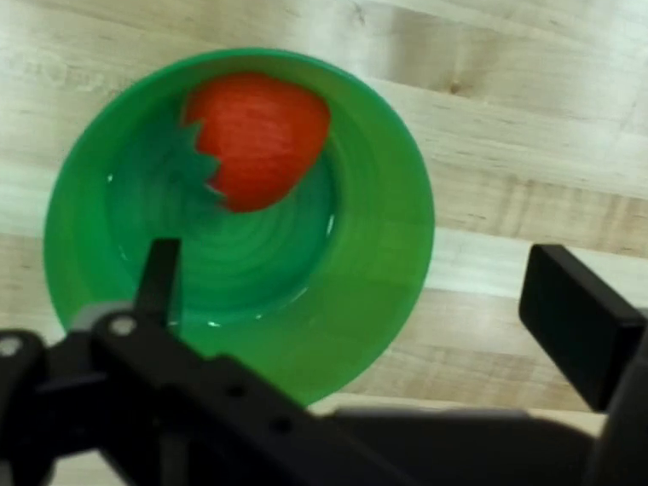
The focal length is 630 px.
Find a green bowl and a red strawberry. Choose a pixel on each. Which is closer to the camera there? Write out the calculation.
Green bowl: at (303, 269), depth ≈ 24.0 cm
Red strawberry: at (262, 116), depth ≈ 20.0 cm
Comparison: 20.0 < 24.0
Closer to the camera: red strawberry
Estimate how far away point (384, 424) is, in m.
0.092
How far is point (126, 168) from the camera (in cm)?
21.8
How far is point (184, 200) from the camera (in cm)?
22.4
